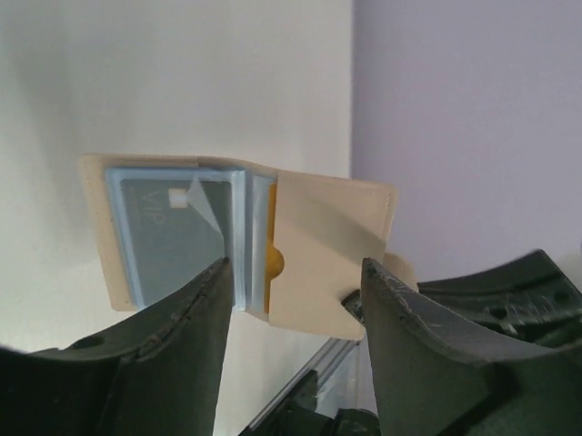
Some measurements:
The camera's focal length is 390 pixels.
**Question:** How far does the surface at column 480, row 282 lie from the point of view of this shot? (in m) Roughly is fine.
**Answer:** 0.23m

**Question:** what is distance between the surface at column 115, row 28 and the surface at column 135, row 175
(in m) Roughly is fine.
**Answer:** 0.14m

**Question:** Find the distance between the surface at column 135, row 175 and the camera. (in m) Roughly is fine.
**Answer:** 0.19m

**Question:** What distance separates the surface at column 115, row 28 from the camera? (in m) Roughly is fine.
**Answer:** 0.27m

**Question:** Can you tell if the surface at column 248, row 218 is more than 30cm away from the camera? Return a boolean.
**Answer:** false

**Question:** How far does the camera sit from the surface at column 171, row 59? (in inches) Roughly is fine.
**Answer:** 12in

